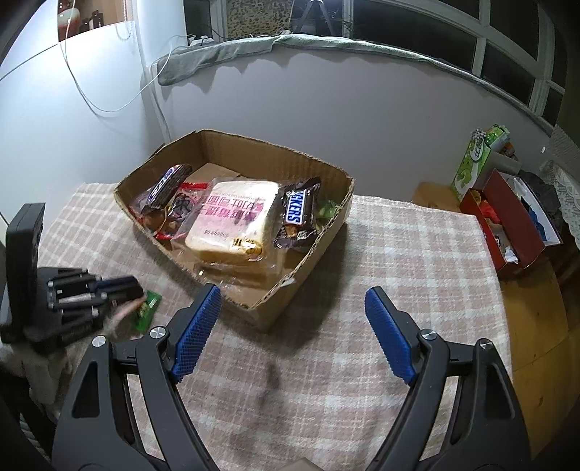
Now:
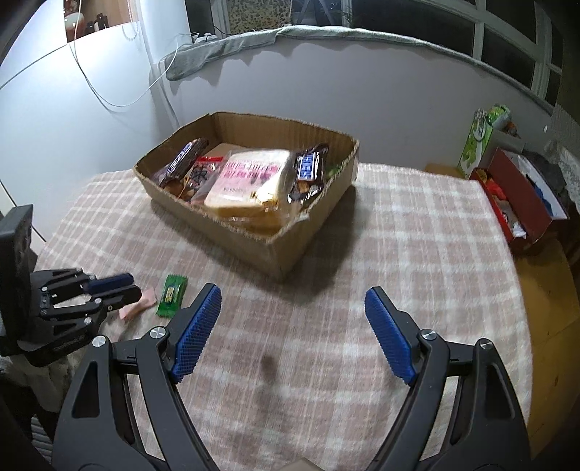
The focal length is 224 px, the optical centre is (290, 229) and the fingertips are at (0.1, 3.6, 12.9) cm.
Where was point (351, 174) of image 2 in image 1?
[344, 216]
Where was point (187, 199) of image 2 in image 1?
[168, 231]
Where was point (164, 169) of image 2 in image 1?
[146, 194]
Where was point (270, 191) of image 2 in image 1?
[255, 238]
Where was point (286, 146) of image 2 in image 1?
[274, 177]
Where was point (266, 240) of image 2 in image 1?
[248, 307]
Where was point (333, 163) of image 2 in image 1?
[325, 198]
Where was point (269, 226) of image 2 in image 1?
[253, 273]
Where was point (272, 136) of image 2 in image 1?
[261, 164]
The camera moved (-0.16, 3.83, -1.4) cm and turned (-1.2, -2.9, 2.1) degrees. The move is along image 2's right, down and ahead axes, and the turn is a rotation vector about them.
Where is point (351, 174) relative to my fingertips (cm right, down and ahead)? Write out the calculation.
In image 1: (344, 216)
Lens distortion: too large to triangulate
Depth ~ 22.4 cm
Right of the camera ~ 6.3 cm
Down from the camera ~ -5.8 cm
Offset = (right, down, depth) - fingertips = (6.3, -5.8, 22.4) - (0.1, 3.6, 12.9) = (6.2, -9.4, 9.5) cm
Between the fingers? no
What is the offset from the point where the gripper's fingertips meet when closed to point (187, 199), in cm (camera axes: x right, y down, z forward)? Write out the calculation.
In image 1: (168, 231)
Lens distortion: too large to triangulate
Depth ~ 24.6 cm
Right of the camera ~ -12.4 cm
Down from the camera ~ -3.6 cm
Offset = (right, down, depth) - fingertips = (-12.4, -3.6, 24.6) - (0.1, 3.6, 12.9) = (-12.5, -7.2, 11.7) cm
Between the fingers? no
